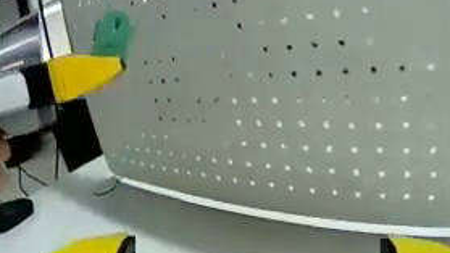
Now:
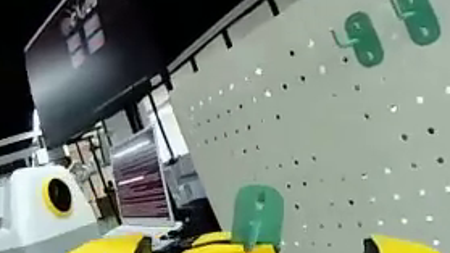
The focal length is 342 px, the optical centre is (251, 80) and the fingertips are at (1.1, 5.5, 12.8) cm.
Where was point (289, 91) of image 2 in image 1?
out of view
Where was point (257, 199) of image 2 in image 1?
[114, 24]
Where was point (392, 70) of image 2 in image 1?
out of view
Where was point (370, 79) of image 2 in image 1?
out of view
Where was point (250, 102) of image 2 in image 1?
out of view
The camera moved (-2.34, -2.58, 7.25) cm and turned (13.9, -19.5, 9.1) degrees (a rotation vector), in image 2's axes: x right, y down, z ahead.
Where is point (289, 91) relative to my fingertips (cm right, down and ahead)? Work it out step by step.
Match in image 1: out of view, so can't triangulate
Depth ≈ 33.5 cm
Right of the camera = (x - centre x) * depth / focal length = (289 - 251) * 33.5 / 342 = 3.7 cm
Down from the camera = (y - centre y) * depth / focal length = (91 - 80) * 33.5 / 342 = 1.1 cm
Offset = (right, down, depth) - fingertips = (3.7, 1.1, 33.5) - (1.1, 5.5, 12.8) = (2.6, -4.4, 20.7) cm
If I closed now, would that point be between the fingertips? no
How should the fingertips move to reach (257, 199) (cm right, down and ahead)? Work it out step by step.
Match in image 1: (114, 24)
Lens distortion: too large to triangulate
Depth ≈ 16.5 cm
Right of the camera ≈ 0.3 cm
Down from the camera ≈ 6.0 cm
Offset = (right, down, depth) - fingertips = (0.3, 6.0, 16.5) - (1.1, 5.5, 12.8) = (-0.8, 0.5, 3.7) cm
If I closed now, would that point be between the fingertips? no
